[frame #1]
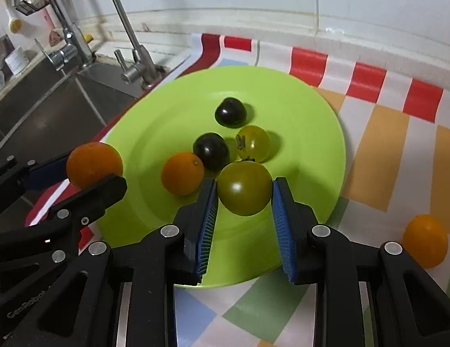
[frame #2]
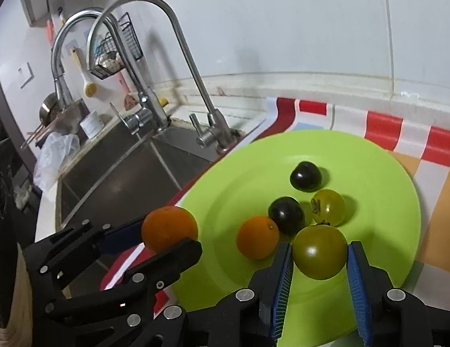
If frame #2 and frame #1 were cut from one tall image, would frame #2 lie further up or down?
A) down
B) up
B

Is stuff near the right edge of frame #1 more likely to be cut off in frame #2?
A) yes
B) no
A

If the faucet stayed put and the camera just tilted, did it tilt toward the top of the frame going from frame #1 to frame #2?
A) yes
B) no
A

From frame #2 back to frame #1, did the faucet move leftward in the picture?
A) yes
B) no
A

